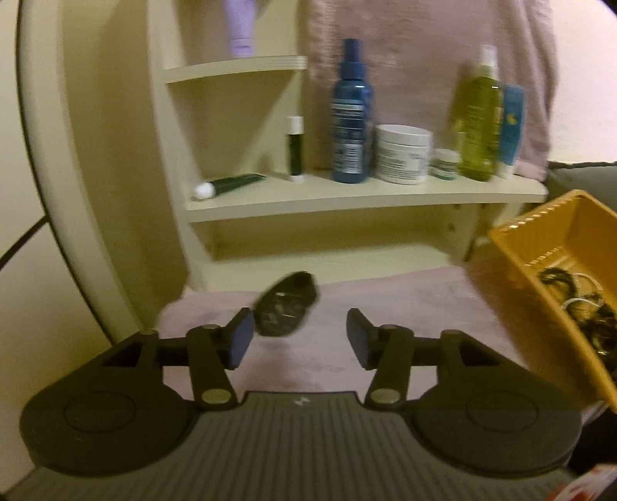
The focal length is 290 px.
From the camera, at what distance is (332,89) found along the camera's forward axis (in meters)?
0.262

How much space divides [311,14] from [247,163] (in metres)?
0.196

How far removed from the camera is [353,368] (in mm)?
215

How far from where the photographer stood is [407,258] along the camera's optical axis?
0.358 m

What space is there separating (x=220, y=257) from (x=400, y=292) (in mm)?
229

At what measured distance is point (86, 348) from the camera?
0.324 meters

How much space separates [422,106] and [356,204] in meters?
0.166

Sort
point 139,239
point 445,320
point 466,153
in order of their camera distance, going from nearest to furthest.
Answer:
point 445,320, point 466,153, point 139,239

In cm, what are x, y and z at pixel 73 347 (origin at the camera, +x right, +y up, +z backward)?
(-32.8, -14.7, -29.4)

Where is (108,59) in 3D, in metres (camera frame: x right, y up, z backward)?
(-0.239, 0.229, -0.237)

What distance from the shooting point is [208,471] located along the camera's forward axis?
0.037m

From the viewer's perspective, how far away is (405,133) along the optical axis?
270 mm

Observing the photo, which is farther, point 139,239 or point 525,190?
point 139,239

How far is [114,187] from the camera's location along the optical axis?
0.322 m

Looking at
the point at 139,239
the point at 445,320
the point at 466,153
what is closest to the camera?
the point at 445,320

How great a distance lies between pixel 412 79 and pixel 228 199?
257 millimetres

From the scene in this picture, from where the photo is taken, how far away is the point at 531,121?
12.54 inches

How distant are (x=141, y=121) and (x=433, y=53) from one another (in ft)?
1.210

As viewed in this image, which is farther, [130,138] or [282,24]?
[130,138]

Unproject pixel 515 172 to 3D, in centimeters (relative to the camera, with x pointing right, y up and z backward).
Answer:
(34.4, 11.7, -35.9)

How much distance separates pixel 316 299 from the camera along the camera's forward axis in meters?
0.284

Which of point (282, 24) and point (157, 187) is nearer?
point (282, 24)

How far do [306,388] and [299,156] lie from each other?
0.226 m
